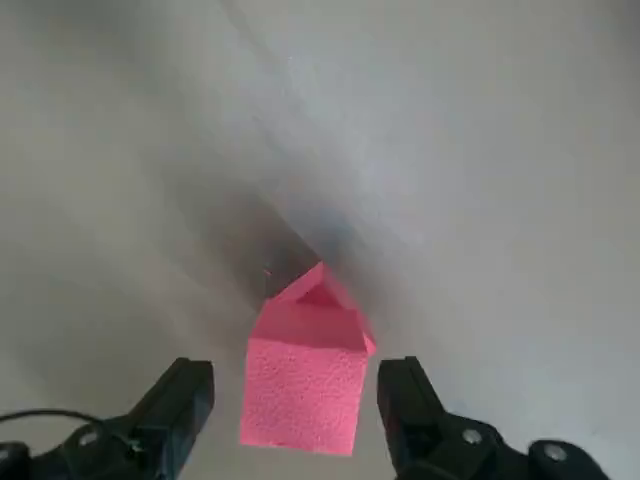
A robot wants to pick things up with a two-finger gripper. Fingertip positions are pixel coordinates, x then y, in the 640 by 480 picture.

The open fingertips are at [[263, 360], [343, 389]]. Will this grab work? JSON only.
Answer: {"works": false, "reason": "too_narrow"}

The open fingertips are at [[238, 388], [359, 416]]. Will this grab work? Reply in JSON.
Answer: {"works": true}

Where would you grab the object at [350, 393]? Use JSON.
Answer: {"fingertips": [[234, 356], [375, 362]]}

